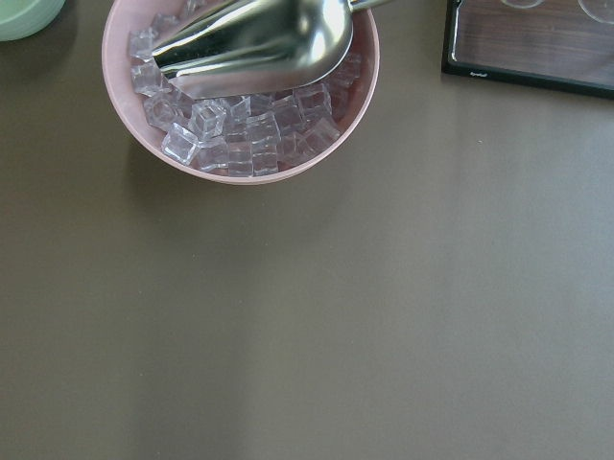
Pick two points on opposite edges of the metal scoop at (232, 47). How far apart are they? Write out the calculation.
Real size ≈ 14.8 cm
Edges: (154, 55), (351, 35)
Size in the image = √((351 − 154)² + (55 − 35)²) = 198 px
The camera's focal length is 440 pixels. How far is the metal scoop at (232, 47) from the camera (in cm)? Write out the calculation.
Depth = focal length × real size ÷ size in the image = 440 × 14.8 ÷ 198 = 32.9 cm
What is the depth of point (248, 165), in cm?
35.2
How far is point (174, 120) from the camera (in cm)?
35.2
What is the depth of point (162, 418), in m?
0.369
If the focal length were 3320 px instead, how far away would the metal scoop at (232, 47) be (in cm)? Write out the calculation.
Depth = focal length × real size ÷ size in the image = 3320 × 14.8 ÷ 198 = 248.2 cm
